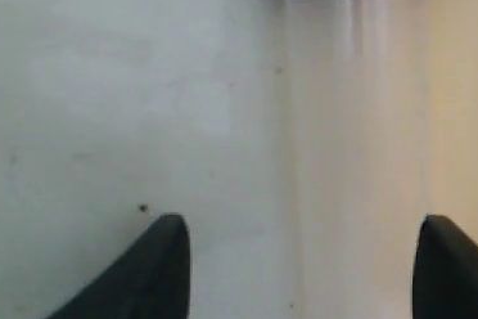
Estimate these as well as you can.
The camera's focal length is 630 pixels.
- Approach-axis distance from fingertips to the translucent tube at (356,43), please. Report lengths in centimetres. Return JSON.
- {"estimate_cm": 2.3}
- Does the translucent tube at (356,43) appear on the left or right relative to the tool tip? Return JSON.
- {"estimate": "right"}
